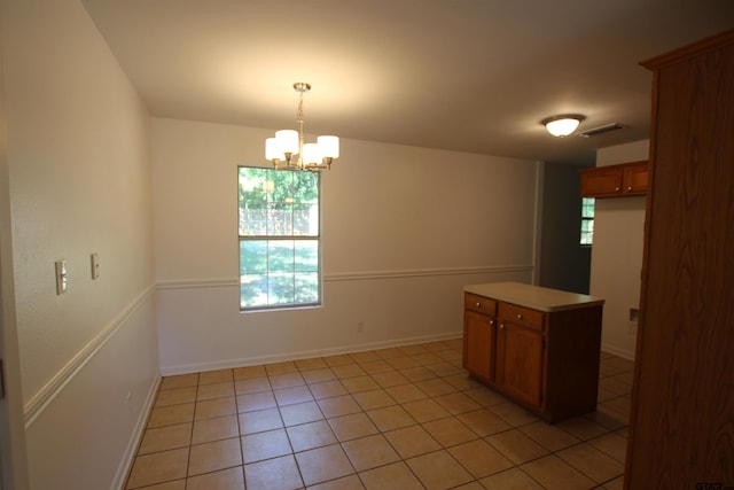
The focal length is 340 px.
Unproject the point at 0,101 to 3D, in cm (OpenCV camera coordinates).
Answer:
(-97, -38, 91)

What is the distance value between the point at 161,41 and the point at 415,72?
4.77 ft

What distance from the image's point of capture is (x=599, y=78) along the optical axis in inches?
87.6

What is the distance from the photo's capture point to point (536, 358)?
252cm

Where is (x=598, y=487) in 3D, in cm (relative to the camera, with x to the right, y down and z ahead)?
(129, 135, 191)

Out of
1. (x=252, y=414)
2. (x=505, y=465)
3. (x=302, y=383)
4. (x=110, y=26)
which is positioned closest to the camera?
(x=110, y=26)

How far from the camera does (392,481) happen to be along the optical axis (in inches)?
76.6

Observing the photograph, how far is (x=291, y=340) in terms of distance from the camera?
3699 mm

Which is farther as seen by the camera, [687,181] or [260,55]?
[260,55]

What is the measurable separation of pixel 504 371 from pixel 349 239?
2039 millimetres

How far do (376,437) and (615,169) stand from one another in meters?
3.66

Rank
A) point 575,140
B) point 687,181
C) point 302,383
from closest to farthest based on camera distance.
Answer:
point 687,181
point 302,383
point 575,140

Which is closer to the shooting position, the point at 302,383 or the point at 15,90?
the point at 15,90

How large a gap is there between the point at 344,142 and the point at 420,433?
2.89 m

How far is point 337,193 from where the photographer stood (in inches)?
150

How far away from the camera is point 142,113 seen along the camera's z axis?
2729mm

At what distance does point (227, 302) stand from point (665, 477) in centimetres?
334

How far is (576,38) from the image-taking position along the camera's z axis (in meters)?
1.76

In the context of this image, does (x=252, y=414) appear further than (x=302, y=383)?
No

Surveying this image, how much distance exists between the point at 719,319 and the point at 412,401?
2121 millimetres

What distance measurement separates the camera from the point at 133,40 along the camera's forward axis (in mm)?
1827

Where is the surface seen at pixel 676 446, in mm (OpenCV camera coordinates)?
(1248, 815, 1385)

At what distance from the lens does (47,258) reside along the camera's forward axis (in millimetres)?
1175
